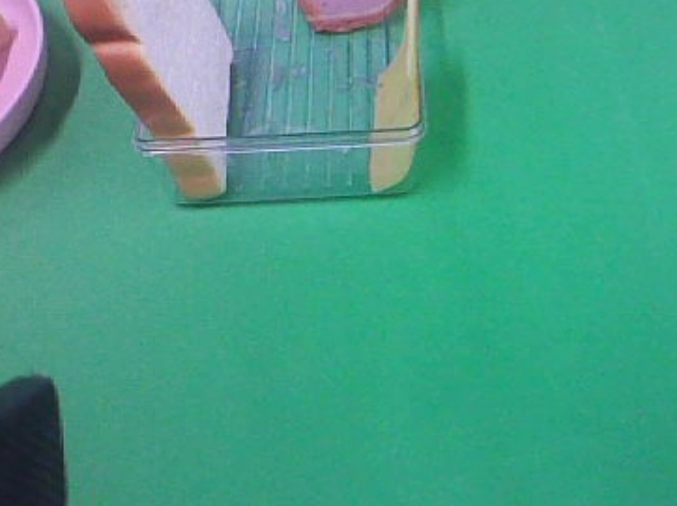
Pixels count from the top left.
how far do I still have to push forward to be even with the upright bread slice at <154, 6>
Roughly 315 mm.

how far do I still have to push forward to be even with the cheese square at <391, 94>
Roughly 364 mm.

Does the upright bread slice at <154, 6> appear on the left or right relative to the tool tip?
Confirmed: left.

